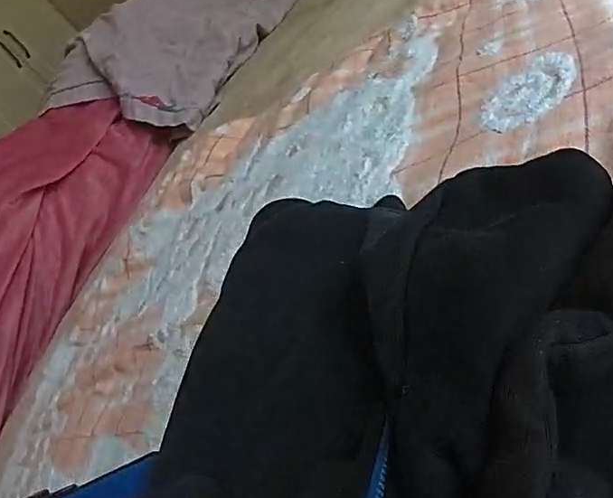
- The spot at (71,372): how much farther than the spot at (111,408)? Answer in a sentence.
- Depth difference is 0.124 m.
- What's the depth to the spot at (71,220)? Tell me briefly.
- 0.771 m or so.
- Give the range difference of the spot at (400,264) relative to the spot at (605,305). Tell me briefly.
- 0.037 m behind.
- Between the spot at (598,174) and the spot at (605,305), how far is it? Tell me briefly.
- 0.047 m
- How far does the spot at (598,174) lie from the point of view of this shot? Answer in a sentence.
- It's about 0.142 m away.
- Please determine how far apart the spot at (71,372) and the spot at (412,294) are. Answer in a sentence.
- They're about 0.481 m apart.
